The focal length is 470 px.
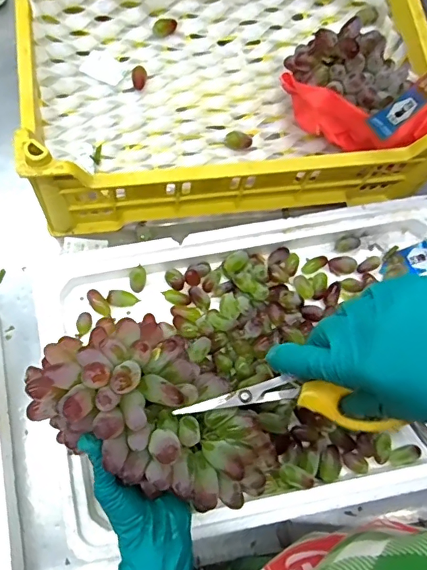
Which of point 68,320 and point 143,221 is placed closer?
point 68,320

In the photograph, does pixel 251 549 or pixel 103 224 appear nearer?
pixel 251 549

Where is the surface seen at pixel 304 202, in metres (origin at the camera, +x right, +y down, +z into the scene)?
(0.109, -0.099, 0.597)

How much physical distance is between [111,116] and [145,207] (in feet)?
0.39

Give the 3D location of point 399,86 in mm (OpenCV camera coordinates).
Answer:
(192, -206, 532)

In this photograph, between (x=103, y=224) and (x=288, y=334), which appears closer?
(x=288, y=334)

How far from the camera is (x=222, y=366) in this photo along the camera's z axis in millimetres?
494

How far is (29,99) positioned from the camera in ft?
1.63

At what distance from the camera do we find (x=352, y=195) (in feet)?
2.02

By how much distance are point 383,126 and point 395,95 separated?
0.187 ft

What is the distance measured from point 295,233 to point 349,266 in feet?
0.24

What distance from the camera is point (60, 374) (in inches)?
11.99

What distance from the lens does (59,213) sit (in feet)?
1.71

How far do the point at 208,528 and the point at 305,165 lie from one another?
37.8 cm

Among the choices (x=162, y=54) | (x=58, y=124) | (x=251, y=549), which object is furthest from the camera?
(x=162, y=54)

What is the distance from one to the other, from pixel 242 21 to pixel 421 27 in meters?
0.21

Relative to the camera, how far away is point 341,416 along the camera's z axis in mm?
276

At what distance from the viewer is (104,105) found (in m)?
0.57

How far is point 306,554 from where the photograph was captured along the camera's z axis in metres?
0.35

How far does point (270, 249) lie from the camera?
1.807 feet

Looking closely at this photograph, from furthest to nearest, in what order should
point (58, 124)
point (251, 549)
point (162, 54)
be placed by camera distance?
point (162, 54) > point (58, 124) > point (251, 549)

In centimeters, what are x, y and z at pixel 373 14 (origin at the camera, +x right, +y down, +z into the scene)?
(20.4, -34.8, 66.3)

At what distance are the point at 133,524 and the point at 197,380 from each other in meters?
0.12
